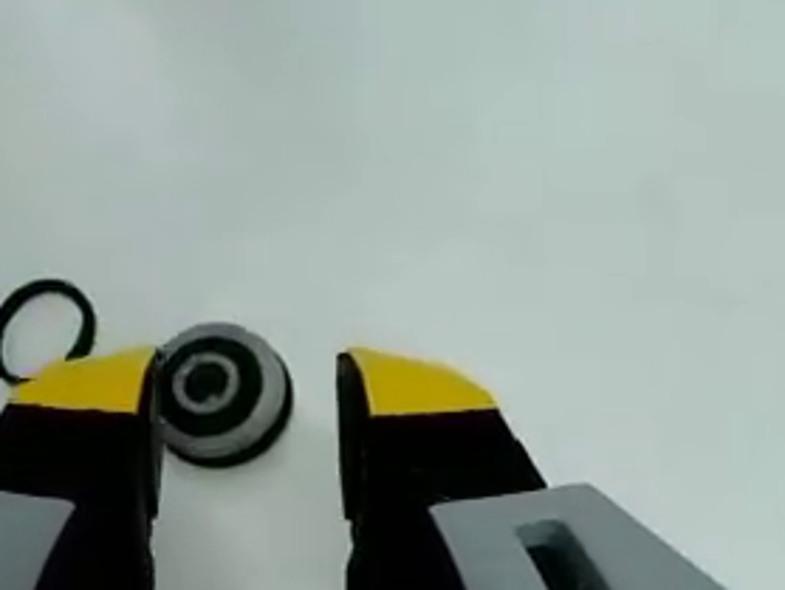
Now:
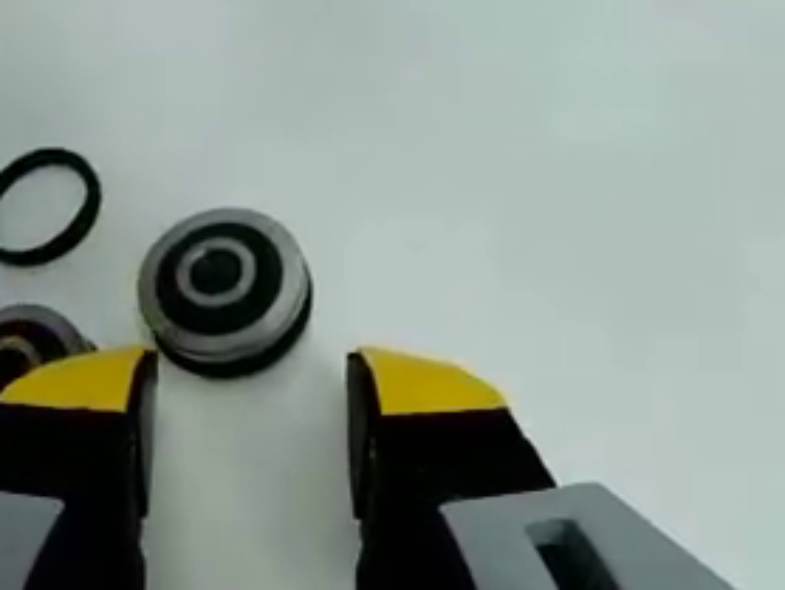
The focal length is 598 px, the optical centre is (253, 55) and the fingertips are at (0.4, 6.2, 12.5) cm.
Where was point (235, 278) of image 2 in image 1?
[223, 386]
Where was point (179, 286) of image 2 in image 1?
[175, 397]
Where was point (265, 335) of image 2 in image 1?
[253, 430]
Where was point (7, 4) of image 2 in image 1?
out of view
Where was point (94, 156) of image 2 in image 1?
[82, 282]
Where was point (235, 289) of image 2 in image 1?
[223, 396]
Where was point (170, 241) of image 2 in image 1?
[164, 357]
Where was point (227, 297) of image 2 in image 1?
[217, 403]
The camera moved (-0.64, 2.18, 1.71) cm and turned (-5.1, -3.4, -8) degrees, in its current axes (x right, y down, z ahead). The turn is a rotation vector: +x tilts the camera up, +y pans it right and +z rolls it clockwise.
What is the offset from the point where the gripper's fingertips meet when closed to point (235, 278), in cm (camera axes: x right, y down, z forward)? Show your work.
Same point in image 1: (223, 386)
Lens distortion: too large to triangulate
Depth ≈ 13.5 cm
Right of the camera ≈ -0.4 cm
Down from the camera ≈ 5.3 cm
From the fingertips = (right, down, depth) - fingertips = (-0.4, 5.3, 13.5) - (0.4, 6.2, 12.5) = (-0.8, -0.9, 1.0) cm
Between the fingers? maybe
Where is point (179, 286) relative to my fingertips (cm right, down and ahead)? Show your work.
Same point in image 1: (175, 397)
Lens distortion: too large to triangulate
Depth ≈ 13.6 cm
Right of the camera ≈ -1.8 cm
Down from the camera ≈ 5.6 cm
From the fingertips = (right, down, depth) - fingertips = (-1.8, 5.6, 13.6) - (0.4, 6.2, 12.5) = (-2.2, -0.6, 1.1) cm
Between the fingers? maybe
